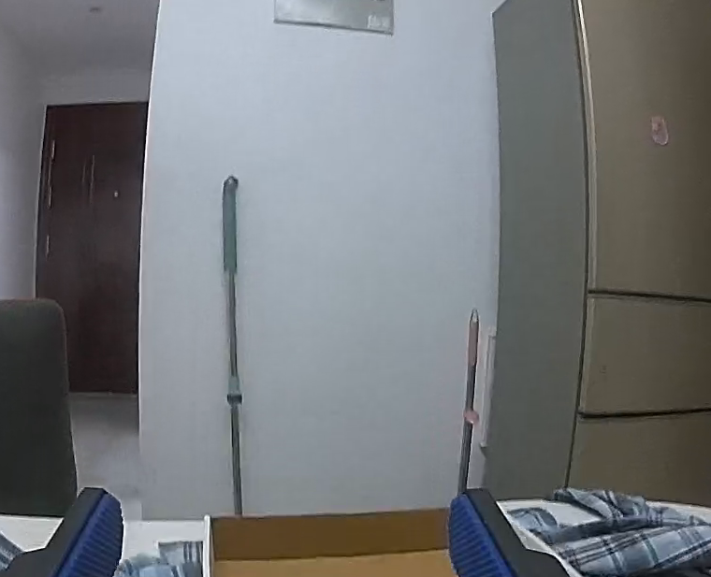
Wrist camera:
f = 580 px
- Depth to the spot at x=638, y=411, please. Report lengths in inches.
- About 43.9 inches.
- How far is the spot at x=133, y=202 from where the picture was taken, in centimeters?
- About 380.7 centimeters.
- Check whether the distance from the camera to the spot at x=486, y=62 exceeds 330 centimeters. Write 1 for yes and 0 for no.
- 0
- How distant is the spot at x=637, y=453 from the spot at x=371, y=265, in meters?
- About 0.809 meters.
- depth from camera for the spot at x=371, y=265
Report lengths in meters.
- About 1.506 meters.
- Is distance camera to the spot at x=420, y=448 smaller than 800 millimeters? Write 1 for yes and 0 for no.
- 0
